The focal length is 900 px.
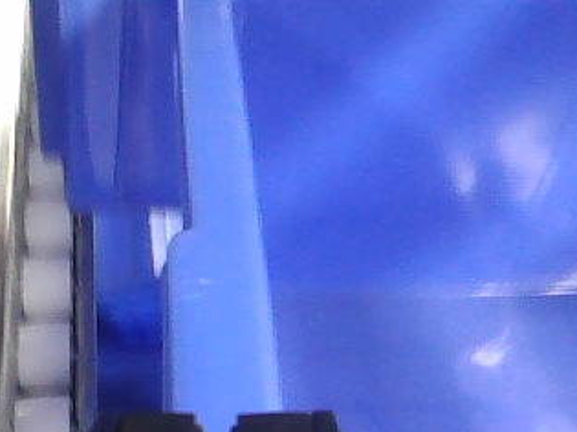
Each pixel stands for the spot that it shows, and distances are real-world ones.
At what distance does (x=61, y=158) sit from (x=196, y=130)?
0.195m

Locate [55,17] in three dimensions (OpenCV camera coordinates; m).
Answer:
(-0.087, -0.075, 0.331)

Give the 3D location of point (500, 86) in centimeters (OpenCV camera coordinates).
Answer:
(7.9, -4.8, 34.8)

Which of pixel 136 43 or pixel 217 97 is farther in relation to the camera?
pixel 136 43

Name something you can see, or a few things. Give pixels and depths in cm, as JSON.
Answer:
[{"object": "blue bin", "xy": [517, 359], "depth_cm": 42.6}]

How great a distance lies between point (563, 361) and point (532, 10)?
0.172m

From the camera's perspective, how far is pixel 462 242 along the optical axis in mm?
418

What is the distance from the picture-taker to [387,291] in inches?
17.13

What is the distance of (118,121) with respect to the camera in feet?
1.260

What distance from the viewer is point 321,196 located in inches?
15.05

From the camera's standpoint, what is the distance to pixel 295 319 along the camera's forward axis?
41.9cm

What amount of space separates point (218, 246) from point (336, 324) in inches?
8.38

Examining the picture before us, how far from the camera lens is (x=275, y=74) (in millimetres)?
328

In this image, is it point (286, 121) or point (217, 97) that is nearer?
point (217, 97)

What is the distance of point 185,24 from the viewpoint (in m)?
0.276

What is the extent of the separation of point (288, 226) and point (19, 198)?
0.475 ft

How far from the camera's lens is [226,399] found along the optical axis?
191mm

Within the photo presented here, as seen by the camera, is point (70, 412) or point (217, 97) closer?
point (217, 97)
